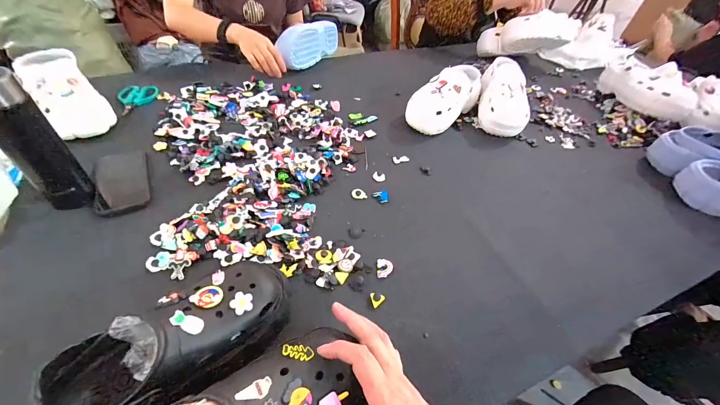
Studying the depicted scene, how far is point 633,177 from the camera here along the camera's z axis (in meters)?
0.686

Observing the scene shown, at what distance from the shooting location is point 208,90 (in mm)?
752

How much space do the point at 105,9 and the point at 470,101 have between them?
2205 mm

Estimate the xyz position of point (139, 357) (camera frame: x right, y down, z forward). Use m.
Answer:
(-0.220, 0.154, 0.308)

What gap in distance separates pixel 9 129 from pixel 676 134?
3.801ft

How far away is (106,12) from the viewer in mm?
1796

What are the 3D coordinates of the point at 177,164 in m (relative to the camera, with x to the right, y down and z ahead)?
(-0.349, -0.072, 0.592)

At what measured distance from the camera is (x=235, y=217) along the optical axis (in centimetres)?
48.7

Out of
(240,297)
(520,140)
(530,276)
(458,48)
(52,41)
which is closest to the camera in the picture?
(240,297)

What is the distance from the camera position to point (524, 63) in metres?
1.074

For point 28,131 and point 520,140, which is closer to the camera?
point 28,131

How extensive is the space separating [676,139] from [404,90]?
0.605m

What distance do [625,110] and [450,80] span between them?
0.501m

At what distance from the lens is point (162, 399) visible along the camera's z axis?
0.917 feet

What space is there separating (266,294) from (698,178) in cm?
80.9

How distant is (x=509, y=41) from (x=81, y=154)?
1.141m

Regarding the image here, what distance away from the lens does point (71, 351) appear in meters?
0.285

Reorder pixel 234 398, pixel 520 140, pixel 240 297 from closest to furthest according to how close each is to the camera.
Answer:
pixel 234 398 < pixel 240 297 < pixel 520 140

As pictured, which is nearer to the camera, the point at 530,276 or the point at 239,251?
the point at 239,251

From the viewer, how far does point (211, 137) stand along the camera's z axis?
63.7cm

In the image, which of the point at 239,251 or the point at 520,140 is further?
the point at 520,140

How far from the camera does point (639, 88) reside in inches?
30.93

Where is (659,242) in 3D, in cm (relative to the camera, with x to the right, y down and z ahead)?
(70.5, 9.5, 72.6)
